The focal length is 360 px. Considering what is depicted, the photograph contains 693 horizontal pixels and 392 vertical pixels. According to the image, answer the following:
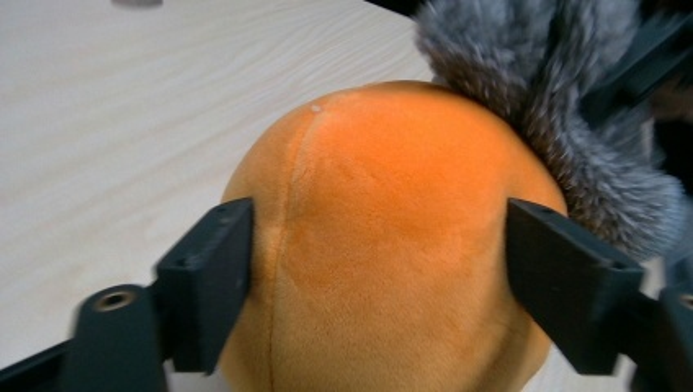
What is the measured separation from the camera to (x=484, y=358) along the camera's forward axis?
0.083 m

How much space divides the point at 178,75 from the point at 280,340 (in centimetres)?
26.7

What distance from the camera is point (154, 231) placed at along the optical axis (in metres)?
0.180

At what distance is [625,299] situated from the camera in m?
0.064

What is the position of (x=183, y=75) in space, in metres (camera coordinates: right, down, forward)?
(-0.130, -0.097, 0.283)

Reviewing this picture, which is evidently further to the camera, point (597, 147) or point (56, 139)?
point (56, 139)

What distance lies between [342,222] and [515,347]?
0.053 m

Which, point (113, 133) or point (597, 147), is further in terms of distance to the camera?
point (113, 133)

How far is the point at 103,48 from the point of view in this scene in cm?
29.1

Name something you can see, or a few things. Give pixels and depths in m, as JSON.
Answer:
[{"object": "soft orange ball", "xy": [384, 245], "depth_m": 0.083}]

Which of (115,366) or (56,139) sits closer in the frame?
(115,366)

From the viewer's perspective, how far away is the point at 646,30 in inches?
4.26

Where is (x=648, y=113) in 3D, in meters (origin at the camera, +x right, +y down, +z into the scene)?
(0.099, -0.027, 0.116)

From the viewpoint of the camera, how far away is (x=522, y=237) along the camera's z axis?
0.085 meters

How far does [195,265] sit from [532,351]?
8.4cm

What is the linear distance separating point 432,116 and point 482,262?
0.127 ft

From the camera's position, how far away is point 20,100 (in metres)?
0.229

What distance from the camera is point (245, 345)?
8.5 cm
